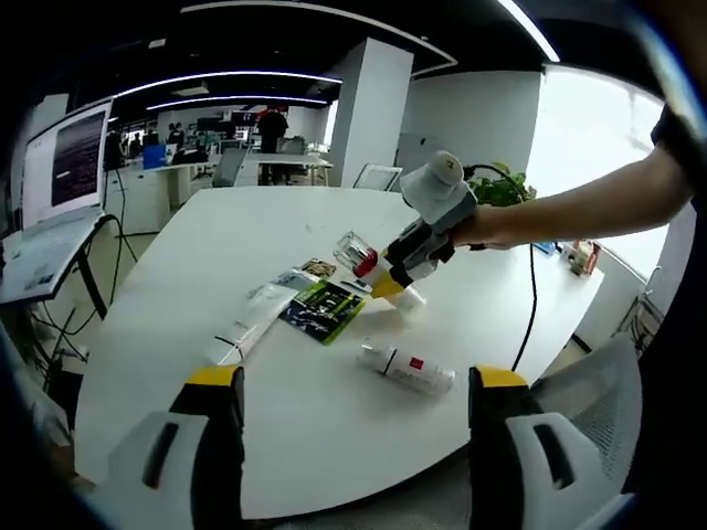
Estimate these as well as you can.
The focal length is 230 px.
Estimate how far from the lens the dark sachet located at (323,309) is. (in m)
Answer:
0.350m
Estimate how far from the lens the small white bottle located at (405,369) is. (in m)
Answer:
0.247m
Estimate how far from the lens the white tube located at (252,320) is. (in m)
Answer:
0.274m
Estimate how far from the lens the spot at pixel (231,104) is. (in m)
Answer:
4.534m
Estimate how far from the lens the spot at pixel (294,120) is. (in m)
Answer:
5.261m
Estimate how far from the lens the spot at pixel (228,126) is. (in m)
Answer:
3.799m
